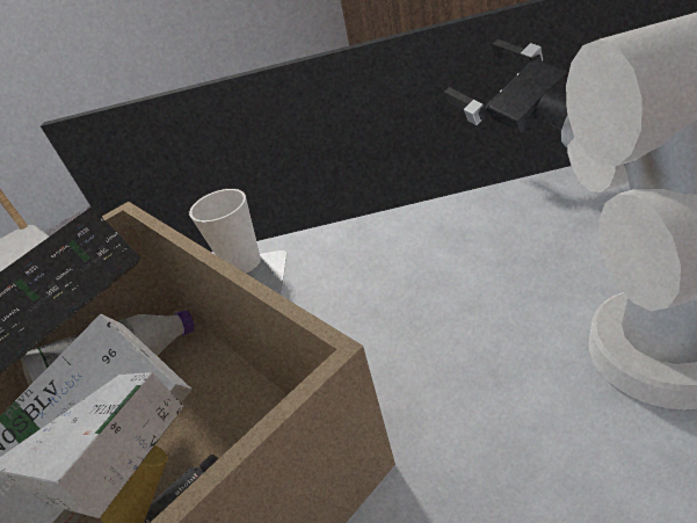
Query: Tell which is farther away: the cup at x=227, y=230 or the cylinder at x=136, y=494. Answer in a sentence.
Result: That's the cup.
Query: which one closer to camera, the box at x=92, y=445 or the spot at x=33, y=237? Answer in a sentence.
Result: The box at x=92, y=445 is closer to the camera.
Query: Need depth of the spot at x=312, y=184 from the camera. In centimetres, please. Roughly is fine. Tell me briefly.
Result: Around 104cm.
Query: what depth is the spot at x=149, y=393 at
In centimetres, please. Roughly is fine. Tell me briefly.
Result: About 35cm from the camera.
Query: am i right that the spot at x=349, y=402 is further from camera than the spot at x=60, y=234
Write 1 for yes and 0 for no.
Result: 0
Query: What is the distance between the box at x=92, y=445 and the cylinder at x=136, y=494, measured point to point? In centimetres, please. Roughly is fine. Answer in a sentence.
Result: That's roughly 7cm.
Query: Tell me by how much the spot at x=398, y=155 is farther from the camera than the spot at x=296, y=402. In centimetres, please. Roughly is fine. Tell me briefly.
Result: 70cm farther.
